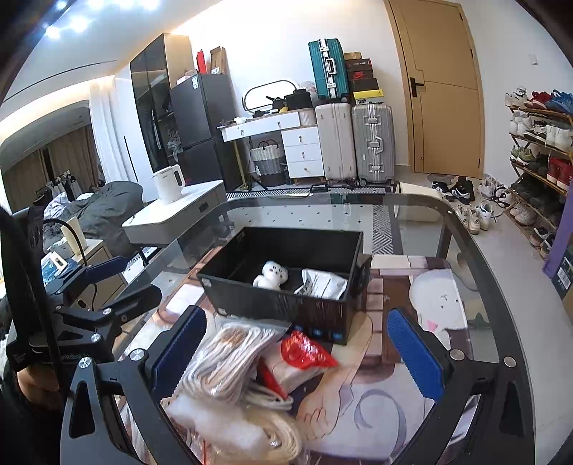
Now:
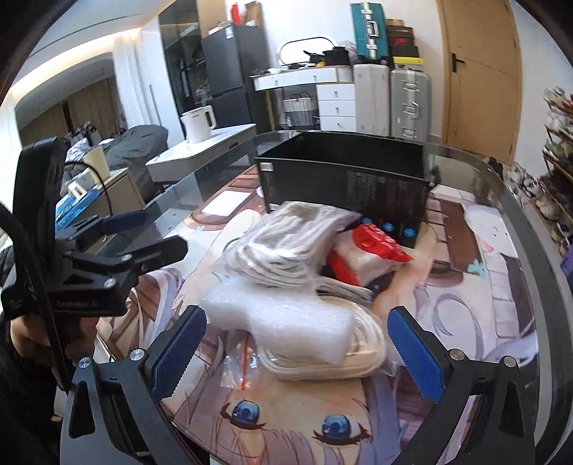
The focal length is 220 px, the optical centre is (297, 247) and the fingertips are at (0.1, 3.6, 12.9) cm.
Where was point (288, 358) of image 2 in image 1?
[227, 453]
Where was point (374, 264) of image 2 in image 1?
[299, 374]
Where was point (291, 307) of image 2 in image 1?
[222, 422]
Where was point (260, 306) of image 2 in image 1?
[202, 418]
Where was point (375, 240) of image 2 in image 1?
[301, 351]
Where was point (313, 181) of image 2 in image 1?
[246, 298]
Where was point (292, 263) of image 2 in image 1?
[217, 397]
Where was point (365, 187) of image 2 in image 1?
[288, 306]
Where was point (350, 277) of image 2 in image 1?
[276, 386]
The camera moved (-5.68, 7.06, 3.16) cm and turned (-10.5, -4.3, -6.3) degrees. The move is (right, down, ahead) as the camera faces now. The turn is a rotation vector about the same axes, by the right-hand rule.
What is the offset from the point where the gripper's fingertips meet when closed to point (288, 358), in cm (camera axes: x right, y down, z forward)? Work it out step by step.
In image 1: (227, 453)
Lens distortion: too large to triangulate
Depth ≈ 11.1 cm
Right of the camera ≈ -0.5 cm
Down from the camera ≈ 6.2 cm
Offset = (right, down, depth) - fingertips = (-0.5, 6.2, 11.1) - (0.1, 3.6, 12.9) = (-0.6, 2.6, -1.8) cm
If I closed now, would that point be between the fingertips? no
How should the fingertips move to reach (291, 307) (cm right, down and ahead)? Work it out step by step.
In image 1: (222, 422)
Lens distortion: too large to triangulate
Depth ≈ 11.2 cm
Right of the camera = (x - centre x) * depth / focal length = (291 - 297) * 11.2 / 220 = -0.3 cm
Down from the camera = (y - centre y) * depth / focal length = (307 - 247) * 11.2 / 220 = 3.1 cm
Offset = (right, down, depth) - fingertips = (-0.3, 3.1, 11.2) - (0.1, 3.6, 12.9) = (-0.4, -0.5, -1.7) cm
If I closed now, would that point be between the fingertips? yes
